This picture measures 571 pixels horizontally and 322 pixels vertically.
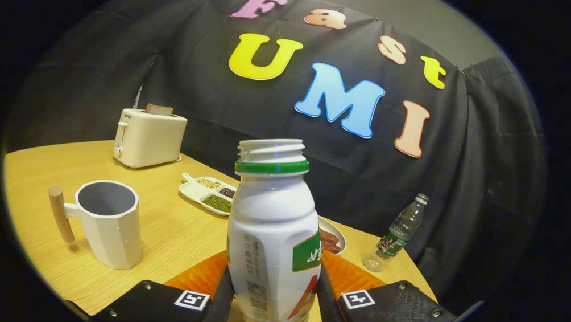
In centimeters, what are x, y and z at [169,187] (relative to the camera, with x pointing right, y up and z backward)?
(-27.3, -6.7, -37.6)

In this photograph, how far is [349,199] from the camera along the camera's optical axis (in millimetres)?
689

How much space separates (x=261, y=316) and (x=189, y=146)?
76.0 cm

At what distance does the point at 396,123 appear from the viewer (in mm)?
649

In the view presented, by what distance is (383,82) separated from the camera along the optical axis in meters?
0.636

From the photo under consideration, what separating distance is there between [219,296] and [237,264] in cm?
2.4

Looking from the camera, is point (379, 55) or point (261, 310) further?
point (379, 55)

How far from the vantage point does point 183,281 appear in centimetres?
7.3

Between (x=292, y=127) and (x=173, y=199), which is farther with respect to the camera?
(x=292, y=127)

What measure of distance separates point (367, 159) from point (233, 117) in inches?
21.51

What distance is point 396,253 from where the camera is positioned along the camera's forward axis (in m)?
0.303

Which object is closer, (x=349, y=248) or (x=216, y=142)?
(x=349, y=248)

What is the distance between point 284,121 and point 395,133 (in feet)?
1.465

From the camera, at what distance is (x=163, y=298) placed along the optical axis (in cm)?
4.6

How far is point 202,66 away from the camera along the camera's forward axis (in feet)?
2.195

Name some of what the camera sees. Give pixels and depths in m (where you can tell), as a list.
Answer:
- clear plastic water bottle (399,232)
- cream toaster (150,136): 0.380 m

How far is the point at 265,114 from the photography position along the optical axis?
0.679 m

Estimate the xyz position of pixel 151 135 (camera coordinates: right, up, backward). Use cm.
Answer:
(-33.7, 8.2, -38.3)
